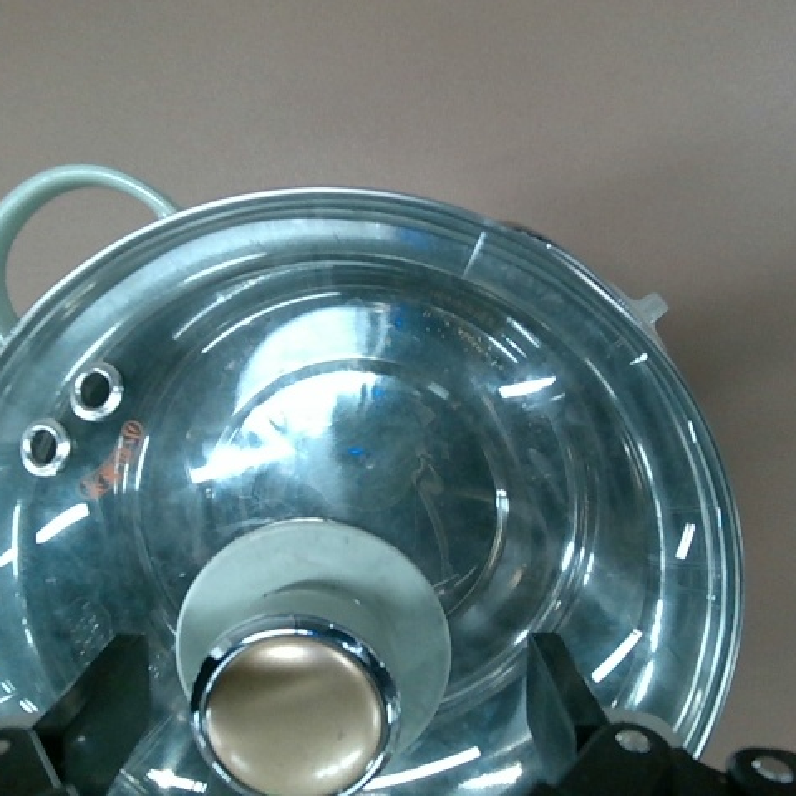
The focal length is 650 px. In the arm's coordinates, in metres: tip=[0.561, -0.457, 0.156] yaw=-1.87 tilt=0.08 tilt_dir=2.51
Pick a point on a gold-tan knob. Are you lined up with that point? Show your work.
Gold-tan knob: pixel (294, 712)
Going straight down, the gripper lands at: (339, 648)
Offset right in the picture: about -0.007 m
Offset up in the picture: about 0.003 m
Picture right, in the arm's axes = (cos(yaw), sin(yaw)) = (cos(-1.87), sin(-1.87)) = (-0.295, -0.956)
Picture up, in the arm's axes = (-sin(yaw), cos(yaw)) = (0.956, -0.295)
Move = offset right * picture right + offset up * picture up = -0.007 * (-0.295, -0.956) + 0.003 * (0.956, -0.295) = (0.005, 0.006) m
New position = tip + move = (0.561, -0.457) + (0.005, 0.006) = (0.566, -0.451) m
Length of the move = sqrt(0.005^2 + 0.006^2) = 0.008 m
Lined up (within 0.02 m)? 0.008 < 0.02, so yes
